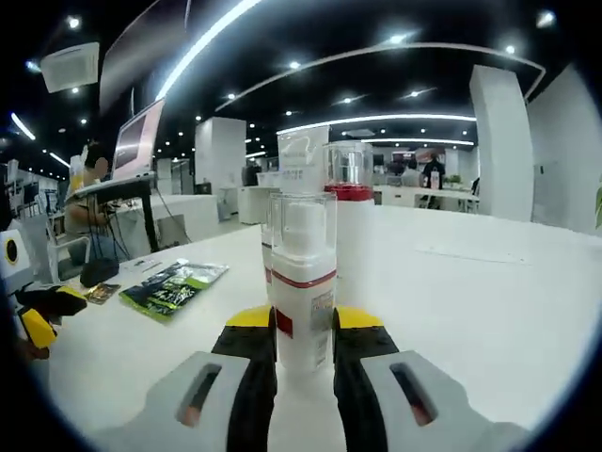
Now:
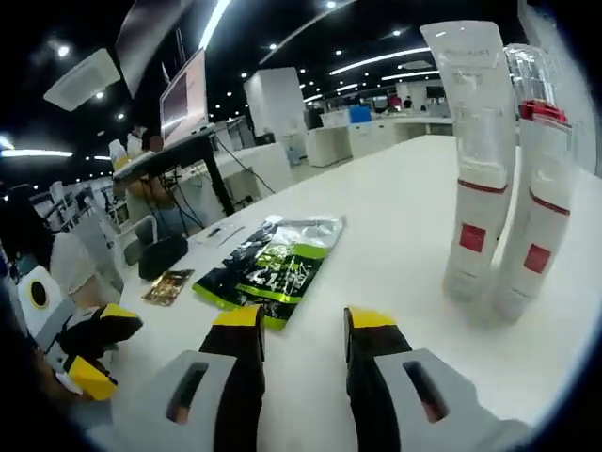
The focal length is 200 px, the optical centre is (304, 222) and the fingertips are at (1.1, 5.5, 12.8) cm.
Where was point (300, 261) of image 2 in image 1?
[188, 288]
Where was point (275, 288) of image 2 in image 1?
[170, 301]
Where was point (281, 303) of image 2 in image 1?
[170, 308]
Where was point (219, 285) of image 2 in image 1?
[136, 296]
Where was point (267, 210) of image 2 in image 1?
[180, 254]
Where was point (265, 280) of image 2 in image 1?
[165, 296]
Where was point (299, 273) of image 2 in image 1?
[186, 295]
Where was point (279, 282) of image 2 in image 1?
[173, 298]
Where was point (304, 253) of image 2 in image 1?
[192, 284]
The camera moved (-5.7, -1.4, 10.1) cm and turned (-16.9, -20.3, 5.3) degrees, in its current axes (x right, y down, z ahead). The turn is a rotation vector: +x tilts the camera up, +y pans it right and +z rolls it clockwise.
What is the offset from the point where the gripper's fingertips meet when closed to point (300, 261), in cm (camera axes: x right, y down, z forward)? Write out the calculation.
Match in image 1: (188, 288)
Lens distortion: too large to triangulate
Depth by eye ≈ 18.8 cm
Right of the camera = (x − centre x) × depth / focal length = (300 − 304) × 18.8 / 200 = -0.4 cm
Down from the camera = (y − centre y) × depth / focal length = (261 − 222) × 18.8 / 200 = 3.7 cm
Offset = (right, down, depth) − fingertips = (-0.4, 3.7, 18.8) − (1.1, 5.5, 12.8) = (-1.5, -1.8, 6.0) cm
If I closed now, would that point be between the fingertips? no
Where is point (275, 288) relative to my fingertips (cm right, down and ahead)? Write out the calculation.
Match in image 1: (170, 301)
Lens distortion: too large to triangulate
Depth by eye ≈ 16.3 cm
Right of the camera ≈ -2.5 cm
Down from the camera ≈ 5.6 cm
Offset = (right, down, depth) − fingertips = (-2.5, 5.6, 16.3) − (1.1, 5.5, 12.8) = (-3.6, 0.1, 3.5) cm
If I closed now, would that point be between the fingertips? no
